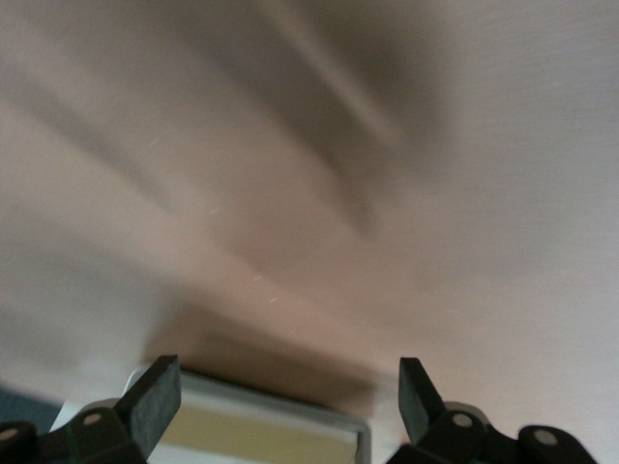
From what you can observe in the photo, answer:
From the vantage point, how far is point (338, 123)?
0.433 ft

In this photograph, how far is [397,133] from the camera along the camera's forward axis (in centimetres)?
13.2

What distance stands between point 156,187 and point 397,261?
0.122 metres

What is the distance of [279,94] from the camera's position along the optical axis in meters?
0.127

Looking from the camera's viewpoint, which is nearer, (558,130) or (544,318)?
(558,130)

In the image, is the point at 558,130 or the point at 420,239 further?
the point at 420,239

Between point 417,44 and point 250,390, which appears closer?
point 417,44

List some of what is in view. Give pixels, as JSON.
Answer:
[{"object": "cream slat", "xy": [262, 436]}]

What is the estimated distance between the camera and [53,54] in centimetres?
12.9

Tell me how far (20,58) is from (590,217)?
22.1cm

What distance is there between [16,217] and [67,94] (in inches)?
4.49

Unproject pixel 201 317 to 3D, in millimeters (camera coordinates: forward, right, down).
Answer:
(283, -84, 62)

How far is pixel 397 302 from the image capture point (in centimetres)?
22.0

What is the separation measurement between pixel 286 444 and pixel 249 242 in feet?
1.044

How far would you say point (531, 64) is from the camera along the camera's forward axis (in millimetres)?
107

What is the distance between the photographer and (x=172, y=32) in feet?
0.381

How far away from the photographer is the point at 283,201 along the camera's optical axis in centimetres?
16.8

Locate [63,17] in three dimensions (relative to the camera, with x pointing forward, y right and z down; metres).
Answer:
(0.118, -0.079, -0.069)
